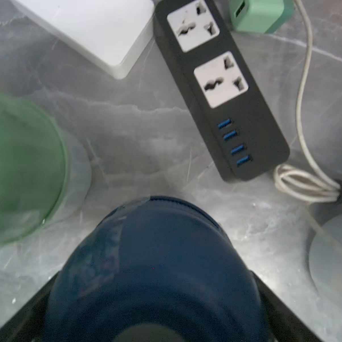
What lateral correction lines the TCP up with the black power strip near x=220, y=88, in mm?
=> 49 millimetres right
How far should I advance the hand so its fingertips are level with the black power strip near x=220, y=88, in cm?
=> roughly 10.3 centimetres
